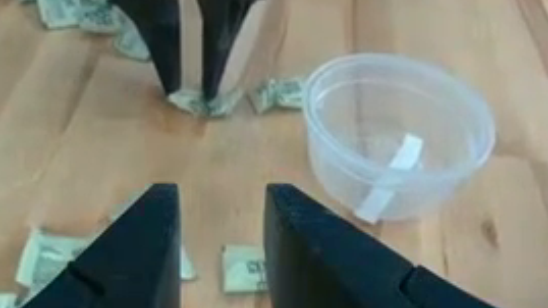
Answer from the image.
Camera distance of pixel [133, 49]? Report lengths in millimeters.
475 millimeters
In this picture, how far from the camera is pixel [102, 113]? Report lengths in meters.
0.424 meters
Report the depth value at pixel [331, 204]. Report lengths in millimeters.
396 millimeters
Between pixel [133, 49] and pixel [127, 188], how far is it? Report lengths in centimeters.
13.6 centimeters
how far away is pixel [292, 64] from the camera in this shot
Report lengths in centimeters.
49.4 centimeters
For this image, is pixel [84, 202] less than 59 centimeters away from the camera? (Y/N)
Y
